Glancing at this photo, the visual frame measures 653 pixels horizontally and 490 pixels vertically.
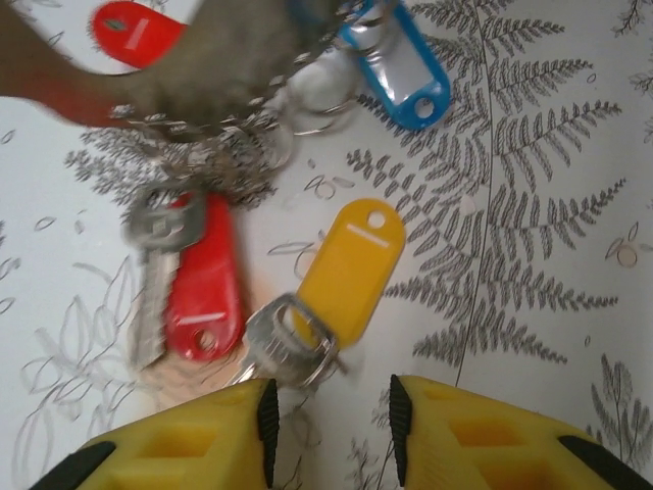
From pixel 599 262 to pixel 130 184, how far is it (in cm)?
15.4

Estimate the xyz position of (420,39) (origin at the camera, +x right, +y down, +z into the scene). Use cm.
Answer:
(3.0, -6.7, 12.9)

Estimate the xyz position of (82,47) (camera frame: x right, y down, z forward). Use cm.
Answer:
(-8.0, -6.4, 12.8)

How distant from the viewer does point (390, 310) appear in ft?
0.396

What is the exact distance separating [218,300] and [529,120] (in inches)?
4.81

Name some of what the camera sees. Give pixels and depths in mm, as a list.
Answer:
- yellow-tagged key (349, 267): 120 mm

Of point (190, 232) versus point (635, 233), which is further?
point (635, 233)

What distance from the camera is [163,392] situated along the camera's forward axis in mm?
109

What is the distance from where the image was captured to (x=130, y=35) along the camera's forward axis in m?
0.118

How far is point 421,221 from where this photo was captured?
0.128 metres

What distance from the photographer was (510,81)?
144 mm

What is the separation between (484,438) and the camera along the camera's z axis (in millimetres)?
72

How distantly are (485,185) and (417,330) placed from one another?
0.178 ft

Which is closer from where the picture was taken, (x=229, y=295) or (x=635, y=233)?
(x=229, y=295)

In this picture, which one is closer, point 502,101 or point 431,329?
point 431,329

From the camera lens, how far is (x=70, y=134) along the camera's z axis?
0.121 metres

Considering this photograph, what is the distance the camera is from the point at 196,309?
0.111 meters

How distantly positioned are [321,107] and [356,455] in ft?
0.353
